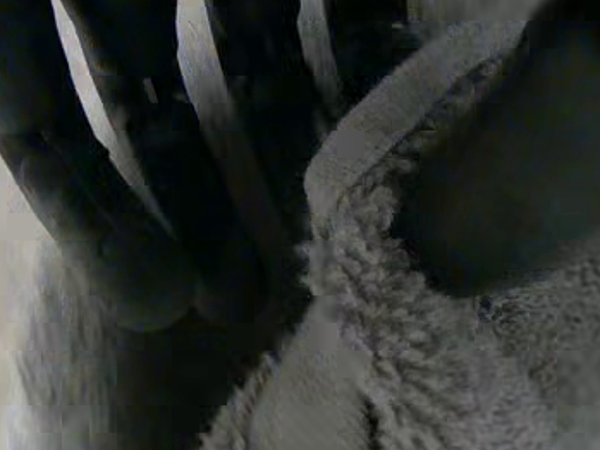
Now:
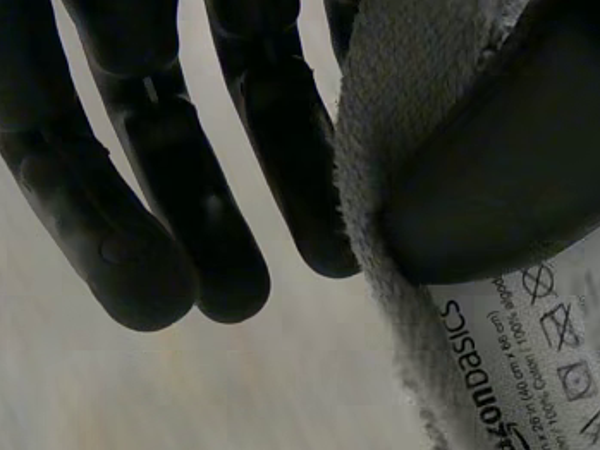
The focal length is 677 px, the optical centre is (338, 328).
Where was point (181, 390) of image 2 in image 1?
out of view
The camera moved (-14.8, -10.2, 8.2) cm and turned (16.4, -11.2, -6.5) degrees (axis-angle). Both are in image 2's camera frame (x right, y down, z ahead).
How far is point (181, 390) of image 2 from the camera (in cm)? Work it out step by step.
In image 1: out of view, so can't triangulate
Estimated depth ≈ 56.7 cm
